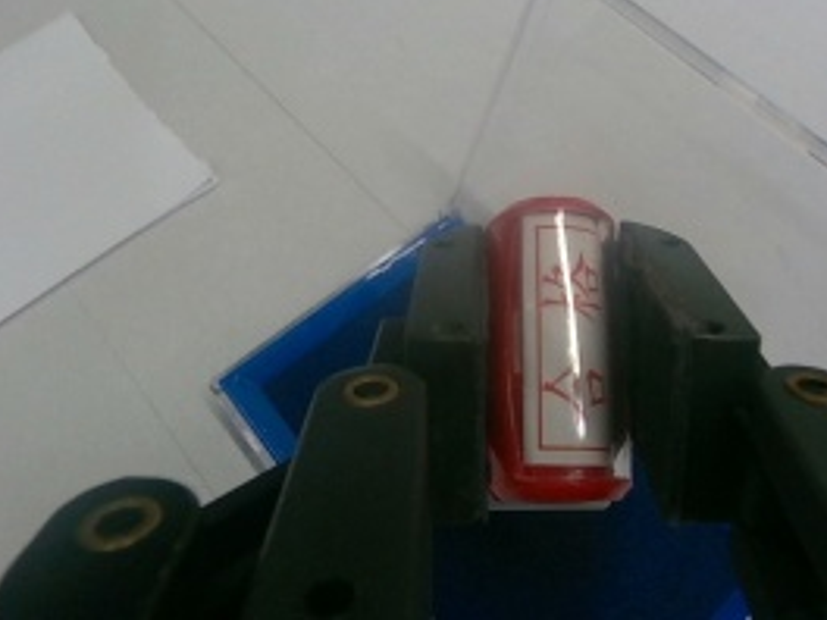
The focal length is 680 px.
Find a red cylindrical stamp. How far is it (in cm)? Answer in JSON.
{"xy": [559, 408], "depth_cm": 8.7}
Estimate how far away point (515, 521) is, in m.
0.167
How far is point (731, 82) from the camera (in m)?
0.260
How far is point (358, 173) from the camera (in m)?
0.235
